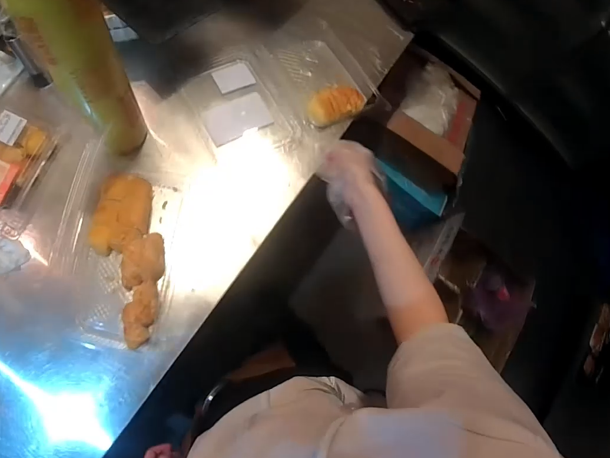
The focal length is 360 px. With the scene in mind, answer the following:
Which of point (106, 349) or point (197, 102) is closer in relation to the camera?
point (106, 349)

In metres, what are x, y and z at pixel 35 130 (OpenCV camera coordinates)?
(-0.485, -0.194, 0.516)

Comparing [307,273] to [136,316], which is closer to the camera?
[136,316]

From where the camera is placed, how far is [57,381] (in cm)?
46.9

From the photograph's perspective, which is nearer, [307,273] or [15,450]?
[15,450]

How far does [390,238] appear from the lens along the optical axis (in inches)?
17.77

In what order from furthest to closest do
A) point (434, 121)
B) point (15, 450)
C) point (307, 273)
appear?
point (307, 273)
point (434, 121)
point (15, 450)

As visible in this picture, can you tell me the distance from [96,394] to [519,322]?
141.9 cm

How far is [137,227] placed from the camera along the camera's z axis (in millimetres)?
528

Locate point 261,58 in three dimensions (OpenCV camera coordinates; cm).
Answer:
(-7.7, -34.9, 68.1)

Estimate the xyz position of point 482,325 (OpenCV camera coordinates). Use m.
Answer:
(0.695, 0.351, 1.242)

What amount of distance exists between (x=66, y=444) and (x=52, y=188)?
474 mm

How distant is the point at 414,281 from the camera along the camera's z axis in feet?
1.39

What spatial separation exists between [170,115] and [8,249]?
1.287 feet

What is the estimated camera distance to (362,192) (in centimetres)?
47.7

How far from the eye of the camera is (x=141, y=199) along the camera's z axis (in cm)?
53.8

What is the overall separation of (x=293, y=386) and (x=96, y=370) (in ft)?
1.09

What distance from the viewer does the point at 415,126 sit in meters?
1.17

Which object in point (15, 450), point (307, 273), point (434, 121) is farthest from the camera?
point (307, 273)

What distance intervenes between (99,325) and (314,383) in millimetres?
352

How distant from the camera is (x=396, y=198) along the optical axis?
4.760ft

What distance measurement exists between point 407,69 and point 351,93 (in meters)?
0.69

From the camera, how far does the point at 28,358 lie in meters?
0.46
